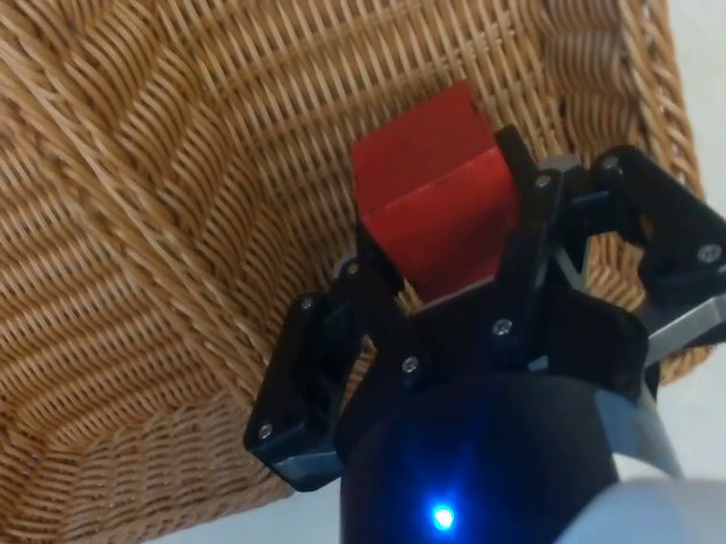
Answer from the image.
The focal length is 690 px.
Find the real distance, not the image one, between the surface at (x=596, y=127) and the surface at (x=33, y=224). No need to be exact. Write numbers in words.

Twenty-five centimetres.

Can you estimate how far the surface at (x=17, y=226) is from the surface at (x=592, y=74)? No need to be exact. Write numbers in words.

Twenty-five centimetres.

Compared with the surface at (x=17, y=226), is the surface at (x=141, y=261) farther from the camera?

No.

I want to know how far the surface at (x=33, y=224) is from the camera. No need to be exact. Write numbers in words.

Thirty-two centimetres.

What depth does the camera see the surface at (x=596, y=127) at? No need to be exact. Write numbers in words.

Twenty-six centimetres.

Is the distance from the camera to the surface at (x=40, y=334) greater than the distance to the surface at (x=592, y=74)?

Yes.

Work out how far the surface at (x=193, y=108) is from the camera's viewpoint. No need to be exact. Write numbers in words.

Twenty-seven centimetres.

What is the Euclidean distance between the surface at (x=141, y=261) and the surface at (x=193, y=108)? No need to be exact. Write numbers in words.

Six centimetres.

